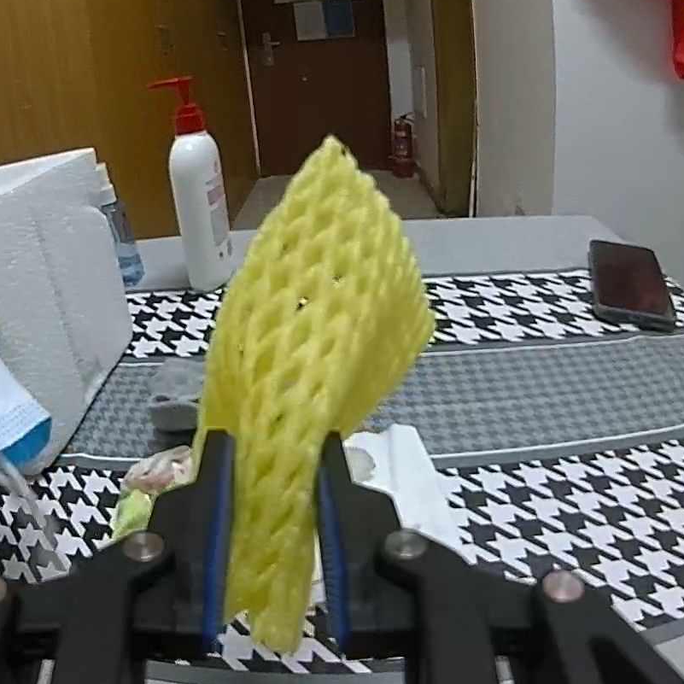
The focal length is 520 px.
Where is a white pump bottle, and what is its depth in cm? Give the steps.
Position in the image: (199, 201)
Endpoints: (171, 188), (223, 178)
Size in the image = √((223 - 171)² + (188 - 178)²) = 53 px
True size ≈ 4.9 cm
Distance = focal length × true size / size in the image = 520 × 4.9 / 53 = 48.1 cm
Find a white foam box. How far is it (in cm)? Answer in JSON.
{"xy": [30, 283], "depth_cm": 27.8}
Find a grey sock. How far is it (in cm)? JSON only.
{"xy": [177, 393], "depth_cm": 31.5}
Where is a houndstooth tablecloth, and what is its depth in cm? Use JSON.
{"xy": [657, 480], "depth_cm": 22.0}
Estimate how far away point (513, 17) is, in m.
1.318
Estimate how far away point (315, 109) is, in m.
3.720
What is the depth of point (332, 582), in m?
0.073
